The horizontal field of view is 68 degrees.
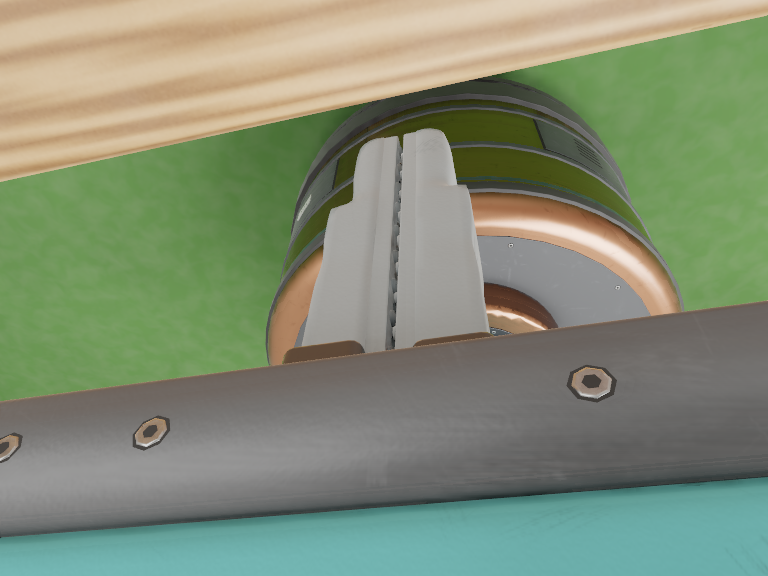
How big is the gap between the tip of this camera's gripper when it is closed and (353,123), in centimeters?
79.7

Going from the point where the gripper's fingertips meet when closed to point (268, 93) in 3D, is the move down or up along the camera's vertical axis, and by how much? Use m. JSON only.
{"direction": "up", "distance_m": 0.052}

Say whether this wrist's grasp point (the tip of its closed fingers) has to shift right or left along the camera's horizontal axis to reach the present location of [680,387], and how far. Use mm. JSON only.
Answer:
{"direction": "right", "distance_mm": 23}

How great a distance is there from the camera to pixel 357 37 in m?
0.230

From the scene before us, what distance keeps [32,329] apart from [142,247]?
0.441 meters

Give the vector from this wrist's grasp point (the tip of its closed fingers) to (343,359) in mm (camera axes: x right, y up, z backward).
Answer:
(-11, -40, 80)

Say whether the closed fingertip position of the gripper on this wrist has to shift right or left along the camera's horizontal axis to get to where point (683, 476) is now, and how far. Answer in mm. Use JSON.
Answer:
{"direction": "right", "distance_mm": 20}

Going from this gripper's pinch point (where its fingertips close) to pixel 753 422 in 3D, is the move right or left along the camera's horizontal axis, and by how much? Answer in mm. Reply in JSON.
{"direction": "right", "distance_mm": 27}

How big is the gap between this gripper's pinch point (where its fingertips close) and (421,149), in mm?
17

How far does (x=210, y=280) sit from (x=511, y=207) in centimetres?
85.3

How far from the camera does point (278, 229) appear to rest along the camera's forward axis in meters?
1.202

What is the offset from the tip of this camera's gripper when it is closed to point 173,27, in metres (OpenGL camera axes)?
(-0.091, 0.073, -0.080)

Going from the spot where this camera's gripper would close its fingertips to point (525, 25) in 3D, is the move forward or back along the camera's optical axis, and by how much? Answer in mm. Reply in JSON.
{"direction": "forward", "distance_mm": 75}

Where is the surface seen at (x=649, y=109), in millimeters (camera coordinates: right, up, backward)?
(465, 313, -1004)

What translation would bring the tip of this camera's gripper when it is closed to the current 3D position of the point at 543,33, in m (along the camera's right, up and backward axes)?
(0.057, 0.069, -0.077)

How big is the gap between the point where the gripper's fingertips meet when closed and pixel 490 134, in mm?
652

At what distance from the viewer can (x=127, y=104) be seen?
0.826ft

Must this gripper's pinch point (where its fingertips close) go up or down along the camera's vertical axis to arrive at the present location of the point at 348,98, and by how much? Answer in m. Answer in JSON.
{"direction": "up", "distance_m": 0.051}

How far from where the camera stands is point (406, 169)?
0.422 ft

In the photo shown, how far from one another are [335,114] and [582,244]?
552 mm
